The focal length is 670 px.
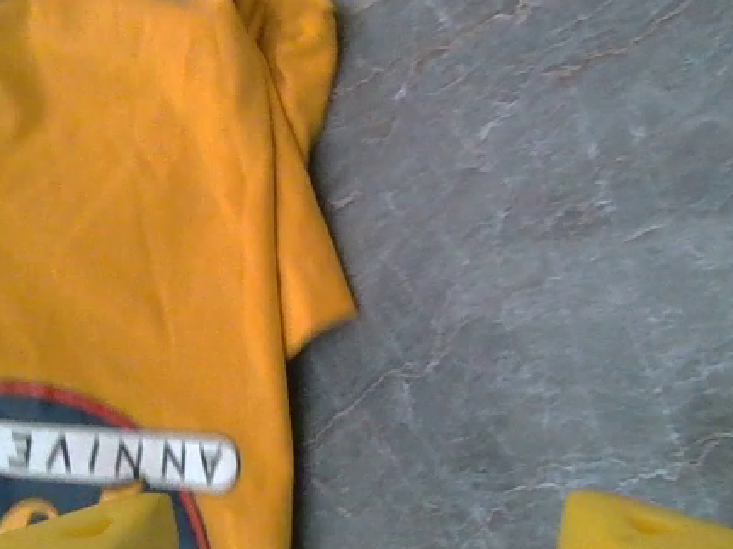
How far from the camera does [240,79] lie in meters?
0.228

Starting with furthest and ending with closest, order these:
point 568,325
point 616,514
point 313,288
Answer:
point 313,288 > point 568,325 > point 616,514

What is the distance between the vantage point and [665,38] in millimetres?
162

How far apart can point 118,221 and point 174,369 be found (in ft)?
0.192

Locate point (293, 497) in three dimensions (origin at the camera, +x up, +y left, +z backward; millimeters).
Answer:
(-81, 27, -242)

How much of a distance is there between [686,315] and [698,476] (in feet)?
0.120

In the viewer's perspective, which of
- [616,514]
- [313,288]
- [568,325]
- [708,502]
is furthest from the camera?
[313,288]

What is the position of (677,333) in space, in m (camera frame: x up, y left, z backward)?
(-0.014, -0.073, -0.155)

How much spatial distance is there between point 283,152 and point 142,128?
5.6 centimetres

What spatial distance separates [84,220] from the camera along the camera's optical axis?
246mm

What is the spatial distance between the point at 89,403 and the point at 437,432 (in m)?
0.131

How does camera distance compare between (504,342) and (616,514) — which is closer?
(616,514)

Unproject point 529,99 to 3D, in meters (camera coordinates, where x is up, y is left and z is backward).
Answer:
(0.049, -0.046, -0.187)

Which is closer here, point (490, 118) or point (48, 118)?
point (490, 118)

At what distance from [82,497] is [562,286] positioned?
0.182 m

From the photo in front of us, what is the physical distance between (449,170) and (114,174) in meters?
0.126

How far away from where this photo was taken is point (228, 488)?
23.7 centimetres

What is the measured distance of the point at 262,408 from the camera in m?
0.232

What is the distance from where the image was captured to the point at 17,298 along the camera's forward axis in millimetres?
245

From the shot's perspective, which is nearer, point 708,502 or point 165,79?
point 708,502

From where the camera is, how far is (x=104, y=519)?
81 mm

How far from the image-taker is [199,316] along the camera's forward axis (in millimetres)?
240

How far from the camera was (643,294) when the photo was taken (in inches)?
6.35
